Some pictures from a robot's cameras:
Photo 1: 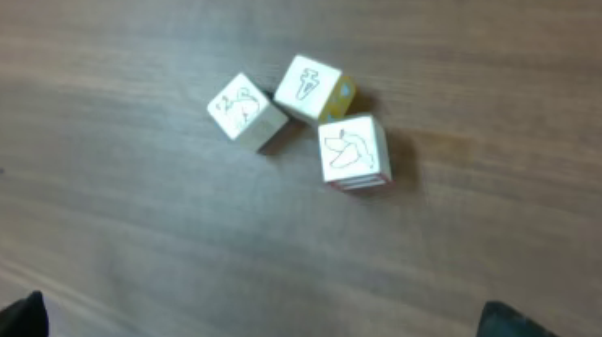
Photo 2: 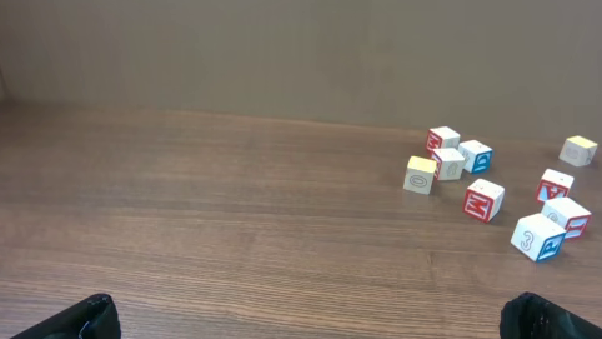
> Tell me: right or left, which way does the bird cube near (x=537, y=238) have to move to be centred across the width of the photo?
Left
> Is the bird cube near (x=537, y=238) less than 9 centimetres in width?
Yes
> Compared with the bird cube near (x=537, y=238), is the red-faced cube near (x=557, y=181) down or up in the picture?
Up
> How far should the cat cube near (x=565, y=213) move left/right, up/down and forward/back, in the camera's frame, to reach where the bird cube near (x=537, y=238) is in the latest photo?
Left: 4.3 centimetres / down: 2.0 centimetres / back: 2.8 centimetres
